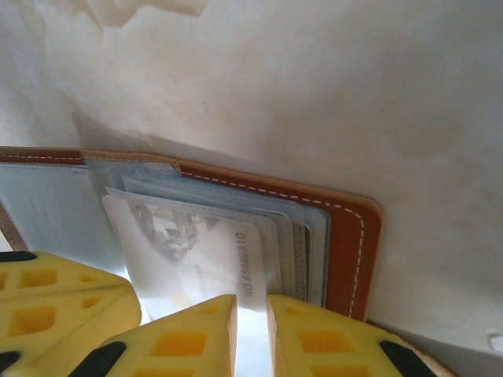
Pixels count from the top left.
**What left/right and up/down correction puts the pale credit card at <196, 251> dead ahead of the jaws (metres)?**
Needs 0.017m to the left and 0.016m up to point at the pale credit card at <196, 251>.

**I'd like the distance from the camera to the pale credit card at <196, 251>. I need it in metres.**
Looks like 0.092m.

